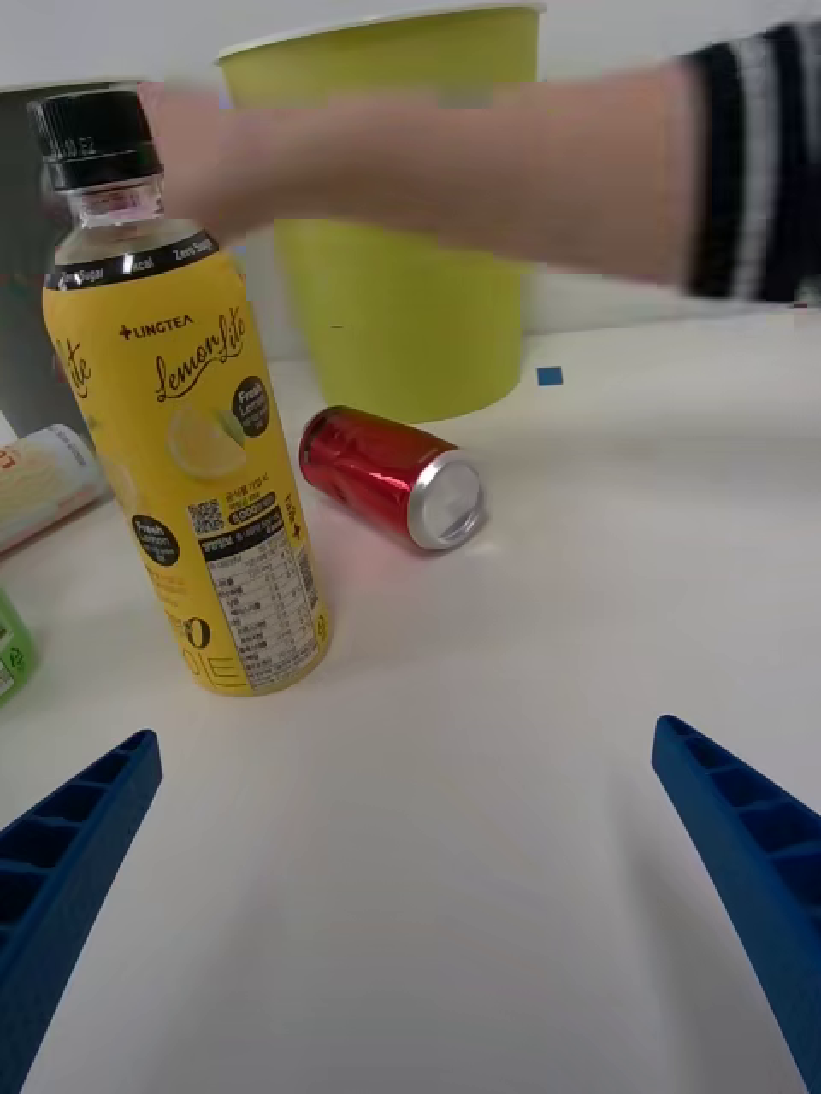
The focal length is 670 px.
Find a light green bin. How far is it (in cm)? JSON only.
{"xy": [411, 325], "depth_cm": 43.6}
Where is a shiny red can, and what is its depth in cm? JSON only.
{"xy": [383, 477], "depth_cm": 33.1}
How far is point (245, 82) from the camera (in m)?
0.38
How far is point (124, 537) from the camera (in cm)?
39.6
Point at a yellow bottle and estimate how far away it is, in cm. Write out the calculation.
Position in the image: (195, 494)
Edge pixels: (59, 95), (298, 679)
Size in pixels = sqrt((298 - 59)^2 + (679 - 95)^2) = 631 px
Real size ≈ 20.5 cm
Depth = focal length * real size / size in pixels = 670 * 20.5 / 631 = 21.8 cm
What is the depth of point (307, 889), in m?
0.20
